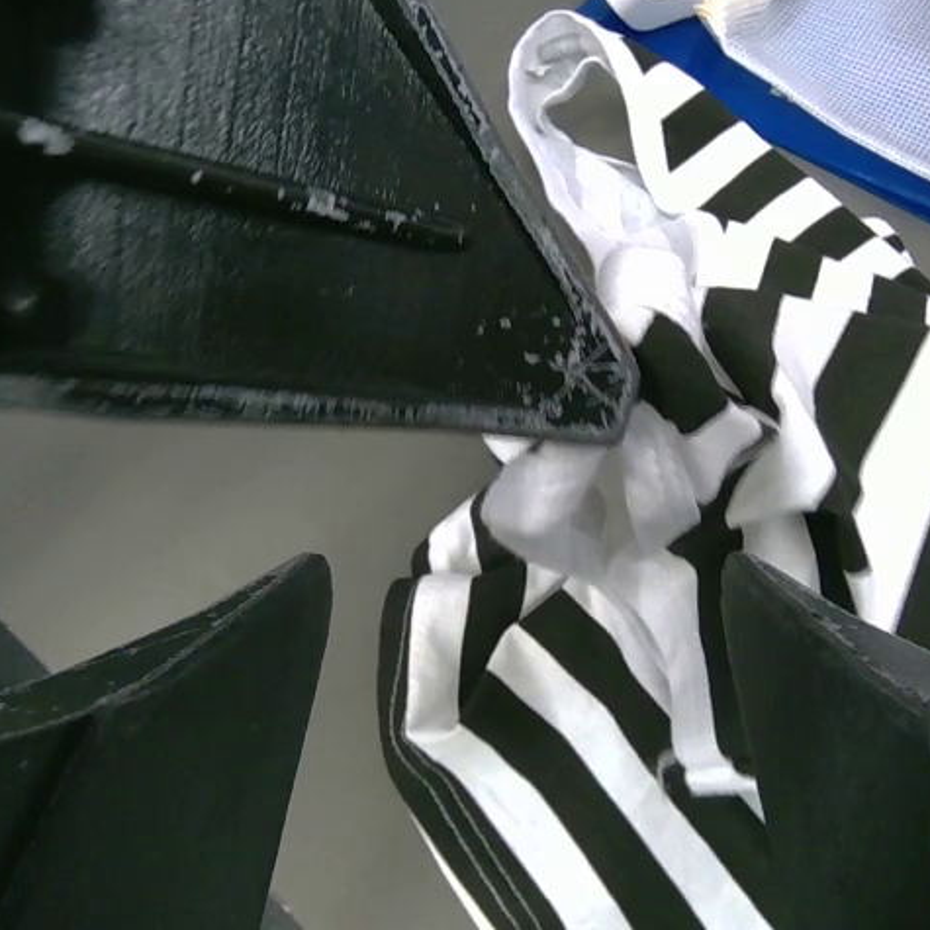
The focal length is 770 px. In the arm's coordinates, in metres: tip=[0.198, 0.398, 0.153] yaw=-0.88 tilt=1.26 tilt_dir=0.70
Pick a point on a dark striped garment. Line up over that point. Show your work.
Dark striped garment: at (558, 666)
Going straight down, the gripper lands at: (525, 570)
Gap right in the image ≈ 0.009 m
Gap up in the image ≈ -0.002 m
Image right, in the arm's axes = (cos(yaw), sin(yaw)) = (cos(-0.88), sin(-0.88)) = (0.637, -0.771)
Image up, in the arm's axes = (-sin(yaw), cos(yaw)) = (0.771, 0.637)
Move = gap right × image right + gap up × image up = 0.009 × (0.637, -0.771) + (-0.002) × (0.771, 0.637) = (0.004, -0.008) m
Goal = tip + move = (0.198, 0.398) + (0.004, -0.008) = (0.202, 0.390) m
Distance to move = √(0.004² + (-0.008)²) = 0.009 m
Already lined up (within 0.02 m)? 0.009 < 0.02, so yes
